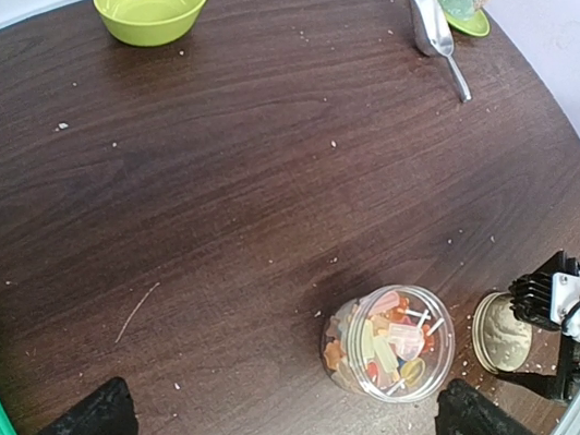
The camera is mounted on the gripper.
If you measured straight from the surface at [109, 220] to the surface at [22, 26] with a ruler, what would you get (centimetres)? 26.9 centimetres
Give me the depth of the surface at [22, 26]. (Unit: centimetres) 29.6 centimetres
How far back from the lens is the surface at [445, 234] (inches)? 13.7 inches
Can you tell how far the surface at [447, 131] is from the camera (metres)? 0.402 metres
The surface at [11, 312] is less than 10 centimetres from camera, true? No
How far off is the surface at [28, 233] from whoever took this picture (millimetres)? 238 millimetres
